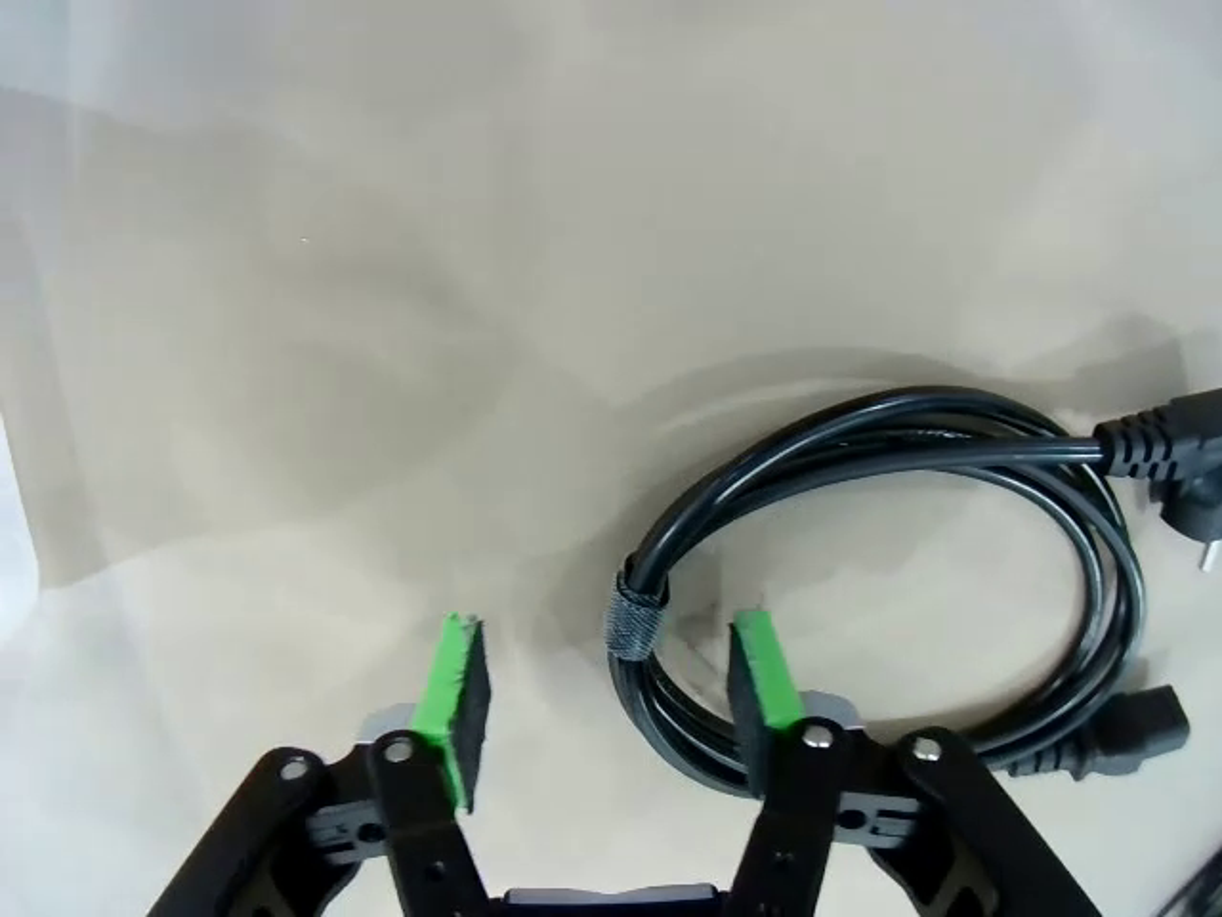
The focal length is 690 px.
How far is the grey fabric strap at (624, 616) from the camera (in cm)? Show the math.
Actual span ≈ 1.1 cm
Edge pixels: (607, 611), (658, 626)
Span in the image = √((658 − 607)² + (626 − 611)²) = 53 px
Depth = focal length × actual span / span in the image = 690 × 1.1 / 53 = 14.3 cm
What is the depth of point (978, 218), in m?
0.128
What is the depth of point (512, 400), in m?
0.142
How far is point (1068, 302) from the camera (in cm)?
13.3
